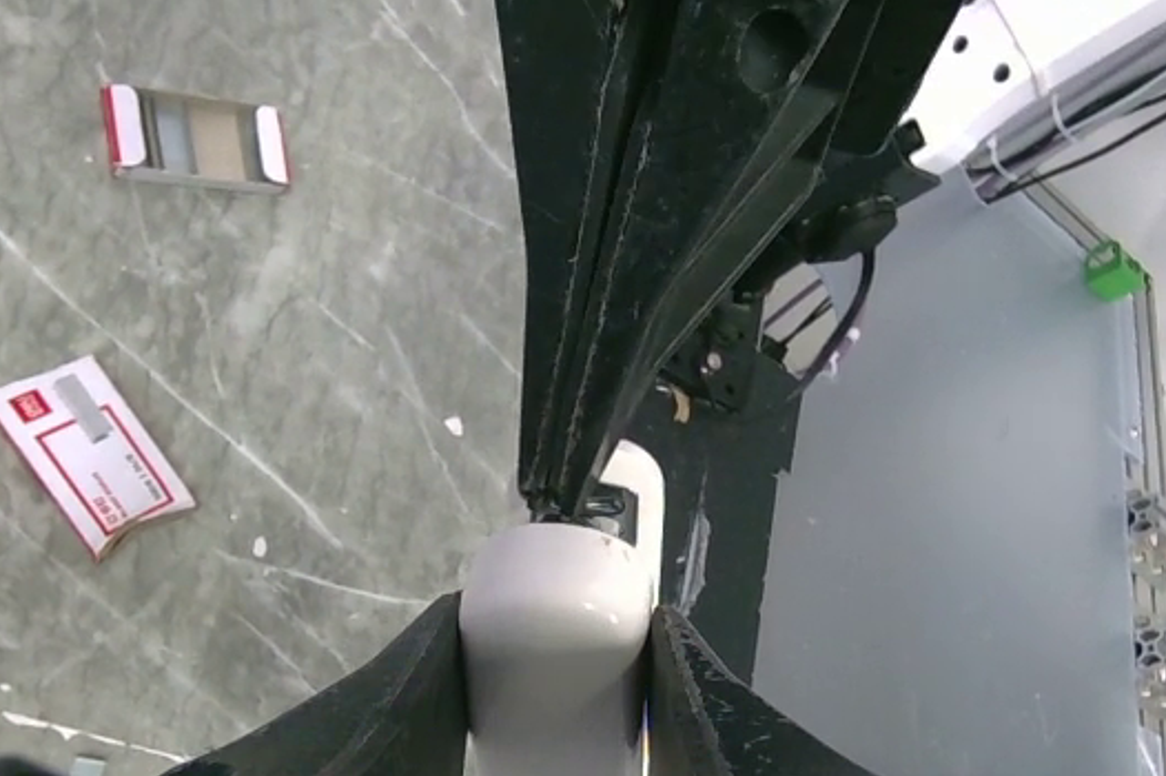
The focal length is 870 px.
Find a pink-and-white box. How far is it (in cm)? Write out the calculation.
Position in the image: (65, 420)
Edge pixels: (35, 378), (140, 524)
Apparent size = sqrt((140 - 35)^2 + (524 - 378)^2) = 180 px
Actual size ≈ 6.3 cm
Depth = focal length * actual size / apparent size = 870 * 6.3 / 180 = 30.4 cm
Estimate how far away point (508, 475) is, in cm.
41.5
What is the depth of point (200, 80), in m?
0.38
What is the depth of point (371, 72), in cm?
43.1
